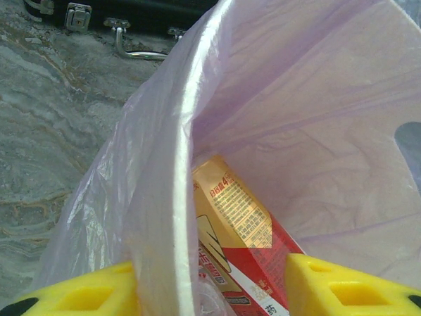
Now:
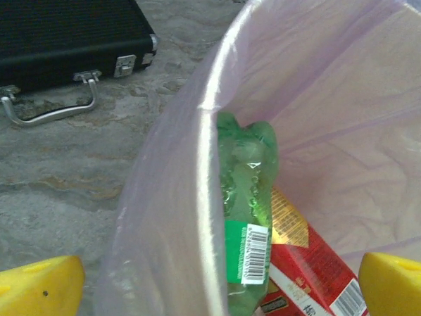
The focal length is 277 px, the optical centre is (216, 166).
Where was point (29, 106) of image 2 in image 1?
[128, 42]
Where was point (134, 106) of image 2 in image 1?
hidden
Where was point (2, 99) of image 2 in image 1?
[117, 29]
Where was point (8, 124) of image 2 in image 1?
[111, 51]
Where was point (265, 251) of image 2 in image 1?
moved
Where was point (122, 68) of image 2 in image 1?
hidden
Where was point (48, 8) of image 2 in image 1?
out of view
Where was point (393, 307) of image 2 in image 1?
on the gripper
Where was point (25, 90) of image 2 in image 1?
[131, 28]
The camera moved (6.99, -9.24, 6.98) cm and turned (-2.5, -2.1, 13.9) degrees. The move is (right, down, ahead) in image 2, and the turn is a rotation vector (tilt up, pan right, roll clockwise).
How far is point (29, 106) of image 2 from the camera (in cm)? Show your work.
Same point in image 1: (128, 42)
Lens distortion: small
Corrected for the turn = (128, 42) rotated by (2.5, 2.1, -13.9) degrees = (109, 53)
Parallax in x = 109 - 29 = 80 px
Pixels from centre = 109 - 216 = -107 px
Depth = (focal length * move right - pixels from centre * move ahead) / parallax = (277 * 6.99 - (-107) * 6.98) / 80 = (1936.23 - (-746.86)) / 80 = 2683.09 / 80 = 33.5 cm
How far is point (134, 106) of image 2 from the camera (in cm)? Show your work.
Same point in image 1: hidden, so can't triangulate
Depth by eye ≈ 39.6 cm
